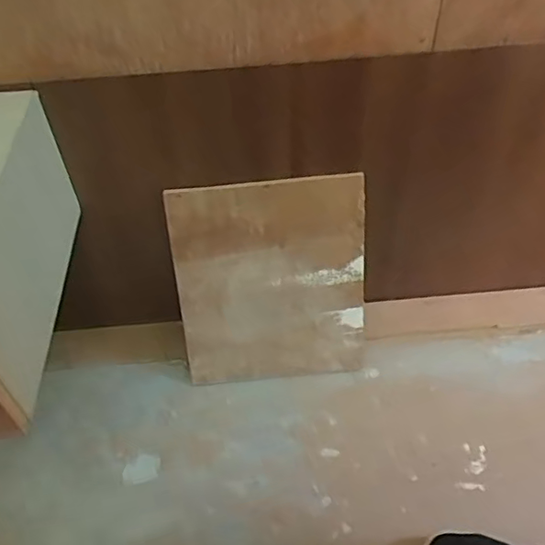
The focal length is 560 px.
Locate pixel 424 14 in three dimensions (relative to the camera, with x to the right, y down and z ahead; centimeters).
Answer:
(18.3, -31.2, 67.5)

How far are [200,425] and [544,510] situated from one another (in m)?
0.53

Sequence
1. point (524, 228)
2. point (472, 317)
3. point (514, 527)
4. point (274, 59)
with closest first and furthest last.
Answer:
1. point (274, 59)
2. point (514, 527)
3. point (524, 228)
4. point (472, 317)

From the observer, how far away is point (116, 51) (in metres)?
0.64

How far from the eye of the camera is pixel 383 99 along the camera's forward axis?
74.8 cm

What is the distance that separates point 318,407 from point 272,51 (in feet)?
1.82

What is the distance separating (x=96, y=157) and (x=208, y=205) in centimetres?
17.1

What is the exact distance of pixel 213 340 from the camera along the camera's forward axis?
36.41 inches

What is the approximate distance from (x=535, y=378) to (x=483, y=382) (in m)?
0.10

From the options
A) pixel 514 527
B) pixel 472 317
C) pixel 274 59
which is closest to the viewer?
pixel 274 59

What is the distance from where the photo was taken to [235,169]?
0.79 m

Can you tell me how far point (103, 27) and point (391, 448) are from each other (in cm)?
72.0

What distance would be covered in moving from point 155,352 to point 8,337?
42.7 centimetres

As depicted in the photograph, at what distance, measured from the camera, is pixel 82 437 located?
0.90m

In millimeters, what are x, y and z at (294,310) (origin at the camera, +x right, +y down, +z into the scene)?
(35, 62, 909)

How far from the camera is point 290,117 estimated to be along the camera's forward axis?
74.3cm

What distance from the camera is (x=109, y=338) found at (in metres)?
1.02

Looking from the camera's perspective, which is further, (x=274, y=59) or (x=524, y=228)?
(x=524, y=228)

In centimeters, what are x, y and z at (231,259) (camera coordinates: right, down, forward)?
(-6.3, -2.0, 86.2)

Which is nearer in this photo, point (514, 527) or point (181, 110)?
point (181, 110)

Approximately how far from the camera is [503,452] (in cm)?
88.4

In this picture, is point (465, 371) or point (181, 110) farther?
point (465, 371)

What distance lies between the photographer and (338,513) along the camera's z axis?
828mm
